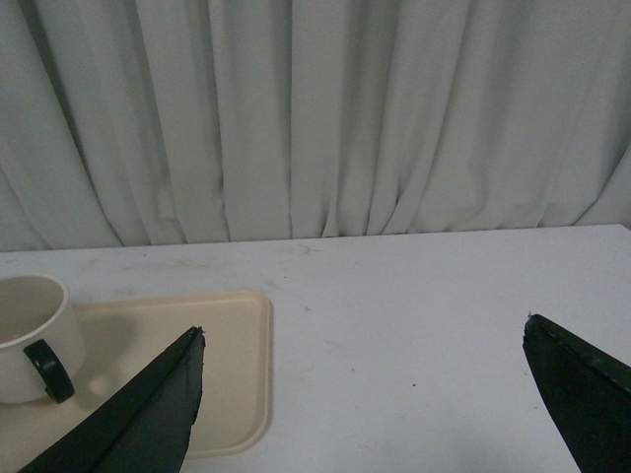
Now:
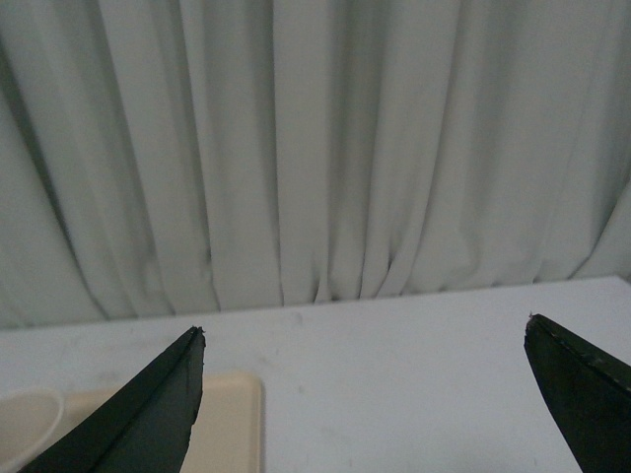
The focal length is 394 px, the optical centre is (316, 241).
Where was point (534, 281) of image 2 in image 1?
[539, 225]
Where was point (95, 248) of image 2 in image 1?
[111, 171]
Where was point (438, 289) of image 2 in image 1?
[443, 229]
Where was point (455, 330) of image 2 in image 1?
[457, 266]
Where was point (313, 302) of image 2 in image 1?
[320, 234]
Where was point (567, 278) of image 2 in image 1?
[571, 224]
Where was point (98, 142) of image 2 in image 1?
[115, 59]
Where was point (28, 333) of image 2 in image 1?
[47, 254]
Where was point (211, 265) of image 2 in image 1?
[223, 193]
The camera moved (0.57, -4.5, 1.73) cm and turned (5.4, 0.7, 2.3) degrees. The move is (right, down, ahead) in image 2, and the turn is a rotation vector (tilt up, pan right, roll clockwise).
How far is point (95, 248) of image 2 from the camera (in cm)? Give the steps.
Match in image 1: (111, 171)
Lens distortion: small
Without the rotation = (111, 171) rotated by (-5.4, -0.7, -2.3) degrees = (105, 217)
Parallax in y = 217 − 248 = -31 px
Pixels from centre = 217 − 241 = -24 px
Depth = (focal length × move down − pixels from centre × move ahead) / parallax = (394 × (-4.5) − (-24) × 1.73) / (-31) = (-1773 − (-41.52)) / (-31) = -1731.48 / (-31) = 55.9 cm
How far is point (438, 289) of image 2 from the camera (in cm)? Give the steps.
Match in image 1: (443, 229)
Lens distortion: small
Without the rotation = (443, 229) rotated by (-5.4, -0.7, -2.3) degrees = (438, 261)
Parallax in y = 261 − 289 = -28 px
Pixels from centre = 261 − 241 = 20 px
Depth = (focal length × move down − pixels from centre × move ahead) / parallax = (394 × (-4.5) − 20 × 1.73) / (-28) = (-1773 − 34.6) / (-28) = -1807.6 / (-28) = 64.6 cm
